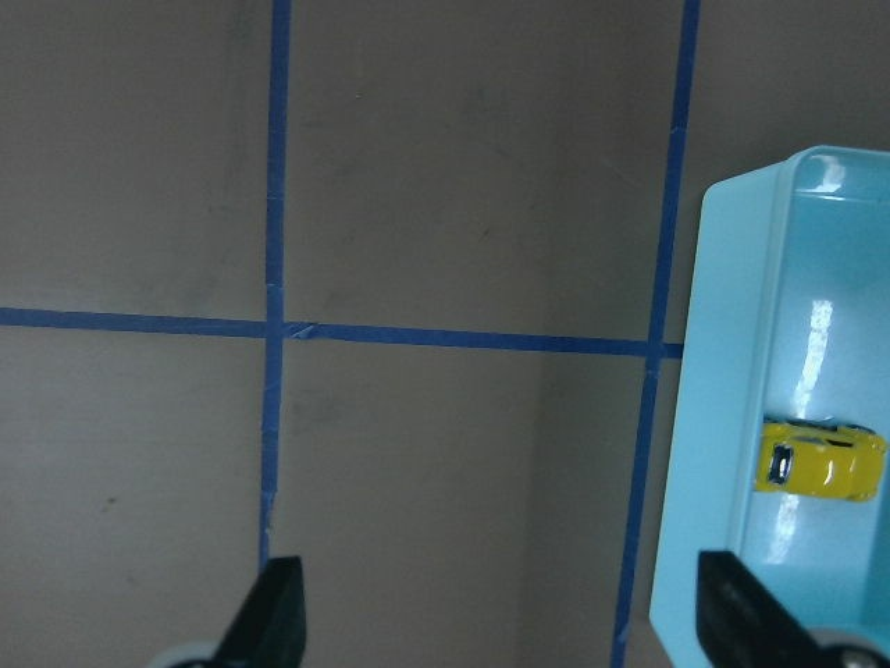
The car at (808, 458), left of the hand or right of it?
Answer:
Looks like right.
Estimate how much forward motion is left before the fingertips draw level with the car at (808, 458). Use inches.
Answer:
Estimated 9.1 inches.
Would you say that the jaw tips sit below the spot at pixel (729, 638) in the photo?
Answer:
No.
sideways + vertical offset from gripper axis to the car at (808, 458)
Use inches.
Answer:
Shift 8.2 inches right and 1.6 inches down.
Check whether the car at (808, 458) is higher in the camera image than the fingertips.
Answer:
Yes.
